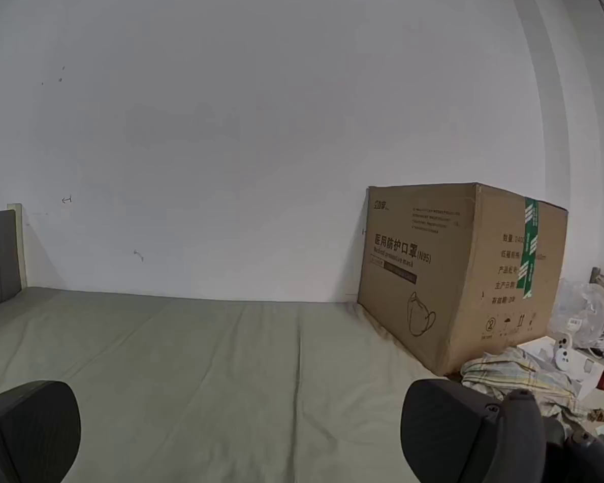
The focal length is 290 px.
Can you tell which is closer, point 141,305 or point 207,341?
point 207,341

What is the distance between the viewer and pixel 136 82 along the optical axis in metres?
0.896

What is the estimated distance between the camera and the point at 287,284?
1163 millimetres

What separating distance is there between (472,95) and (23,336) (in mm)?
2105

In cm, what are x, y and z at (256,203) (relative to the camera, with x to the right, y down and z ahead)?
(-17.1, -14.7, 109.0)

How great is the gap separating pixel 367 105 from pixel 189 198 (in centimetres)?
82.7

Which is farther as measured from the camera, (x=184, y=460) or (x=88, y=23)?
(x=88, y=23)

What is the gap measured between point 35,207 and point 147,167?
0.553 metres

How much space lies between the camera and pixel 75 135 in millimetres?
856

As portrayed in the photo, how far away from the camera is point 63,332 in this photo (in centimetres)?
59.0

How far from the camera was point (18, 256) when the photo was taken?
795 millimetres

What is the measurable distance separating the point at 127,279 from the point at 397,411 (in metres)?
1.039

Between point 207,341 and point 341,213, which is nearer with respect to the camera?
point 207,341

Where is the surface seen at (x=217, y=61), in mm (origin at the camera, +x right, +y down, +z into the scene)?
(-301, -721, 967)

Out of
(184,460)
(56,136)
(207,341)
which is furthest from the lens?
(56,136)

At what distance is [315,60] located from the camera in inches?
41.60

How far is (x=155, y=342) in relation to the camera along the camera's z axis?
2.196 feet

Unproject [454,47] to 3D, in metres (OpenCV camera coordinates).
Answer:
(0.860, -0.995, 1.192)

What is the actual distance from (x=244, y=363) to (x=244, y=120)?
0.857 m

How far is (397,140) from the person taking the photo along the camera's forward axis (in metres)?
1.189

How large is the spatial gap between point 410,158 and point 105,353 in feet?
4.375

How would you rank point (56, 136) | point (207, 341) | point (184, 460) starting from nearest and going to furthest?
point (184, 460), point (207, 341), point (56, 136)

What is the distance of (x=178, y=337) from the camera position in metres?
0.725
